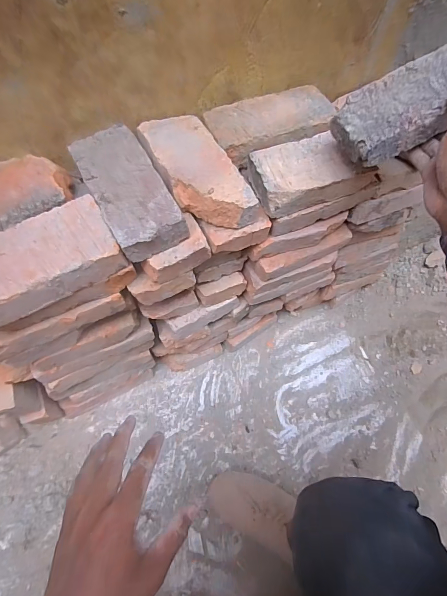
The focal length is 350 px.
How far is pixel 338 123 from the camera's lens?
40.9cm

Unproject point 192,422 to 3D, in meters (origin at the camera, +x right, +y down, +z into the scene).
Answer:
(-0.062, 0.260, 0.731)

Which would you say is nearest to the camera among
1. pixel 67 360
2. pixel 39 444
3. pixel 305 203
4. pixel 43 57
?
pixel 43 57

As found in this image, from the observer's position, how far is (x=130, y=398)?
0.763m

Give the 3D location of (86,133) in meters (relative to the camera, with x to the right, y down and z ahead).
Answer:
(-0.178, -0.214, 0.475)

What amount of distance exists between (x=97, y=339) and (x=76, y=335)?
3.6cm

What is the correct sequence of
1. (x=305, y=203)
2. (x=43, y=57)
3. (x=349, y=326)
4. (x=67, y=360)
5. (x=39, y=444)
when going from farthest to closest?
(x=349, y=326), (x=39, y=444), (x=67, y=360), (x=305, y=203), (x=43, y=57)

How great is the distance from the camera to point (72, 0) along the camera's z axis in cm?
36.6

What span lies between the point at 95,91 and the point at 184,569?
761mm

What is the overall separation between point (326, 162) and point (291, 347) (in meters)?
0.462

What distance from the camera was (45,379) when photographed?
57.4 cm

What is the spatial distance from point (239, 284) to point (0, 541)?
0.620 meters

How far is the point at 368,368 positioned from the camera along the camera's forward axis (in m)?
0.802

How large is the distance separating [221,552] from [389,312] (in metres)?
0.649

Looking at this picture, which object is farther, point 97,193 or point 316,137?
point 316,137

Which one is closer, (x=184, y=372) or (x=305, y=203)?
(x=305, y=203)

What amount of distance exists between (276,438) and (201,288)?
1.253 ft

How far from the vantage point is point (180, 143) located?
0.474 m

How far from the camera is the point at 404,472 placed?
2.291ft

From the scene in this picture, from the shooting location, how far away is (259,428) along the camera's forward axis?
0.745 meters

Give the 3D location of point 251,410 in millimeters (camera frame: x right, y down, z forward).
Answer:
(64, 245, 760)

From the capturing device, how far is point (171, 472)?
689mm
